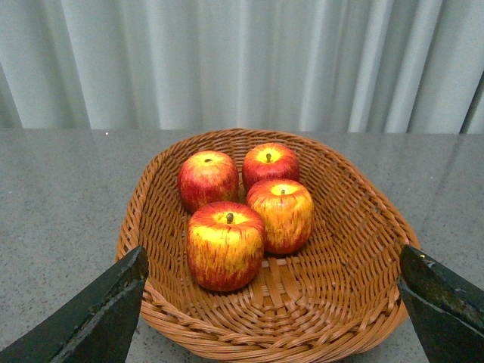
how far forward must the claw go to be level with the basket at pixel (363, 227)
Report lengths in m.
0.152

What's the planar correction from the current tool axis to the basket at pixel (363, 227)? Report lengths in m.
right: 0.108, down: 0.109

